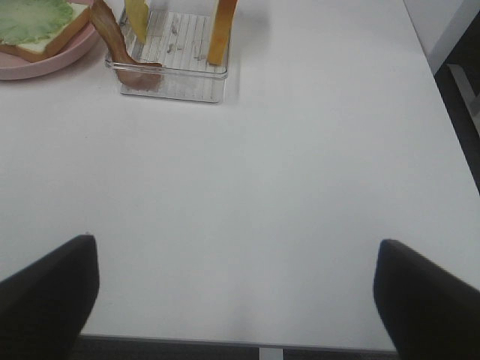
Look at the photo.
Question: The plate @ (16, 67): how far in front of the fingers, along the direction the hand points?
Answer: 12.8 in

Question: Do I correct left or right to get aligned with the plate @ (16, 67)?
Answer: Left

